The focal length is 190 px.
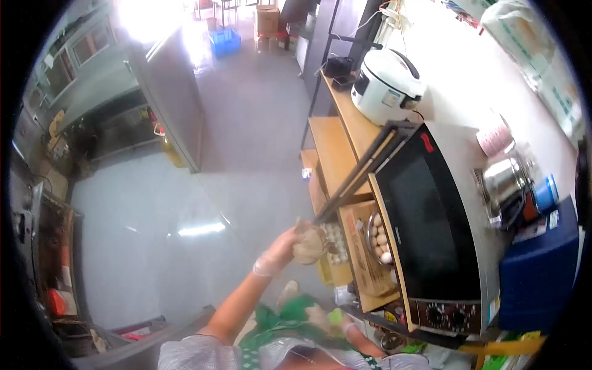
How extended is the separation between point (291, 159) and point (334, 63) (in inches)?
34.00

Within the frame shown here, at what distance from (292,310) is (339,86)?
0.933m

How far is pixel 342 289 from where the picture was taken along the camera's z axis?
3.269 ft

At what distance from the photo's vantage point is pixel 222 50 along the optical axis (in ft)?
6.887

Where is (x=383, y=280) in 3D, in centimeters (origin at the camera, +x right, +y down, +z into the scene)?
(34.9, 40.8, 66.8)

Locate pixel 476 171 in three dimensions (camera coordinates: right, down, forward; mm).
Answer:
(396, -28, 287)

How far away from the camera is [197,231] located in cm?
119.4

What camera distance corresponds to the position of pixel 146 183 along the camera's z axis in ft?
4.480

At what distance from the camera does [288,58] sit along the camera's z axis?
6.810ft

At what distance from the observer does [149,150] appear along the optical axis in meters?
1.561

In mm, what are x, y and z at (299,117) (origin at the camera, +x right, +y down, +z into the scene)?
(-16, -642, 1774)

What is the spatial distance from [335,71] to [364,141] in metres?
0.382

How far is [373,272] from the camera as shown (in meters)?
0.692

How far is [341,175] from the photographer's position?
3.091 ft

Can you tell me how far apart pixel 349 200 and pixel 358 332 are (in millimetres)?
535

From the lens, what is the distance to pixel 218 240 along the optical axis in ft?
3.849
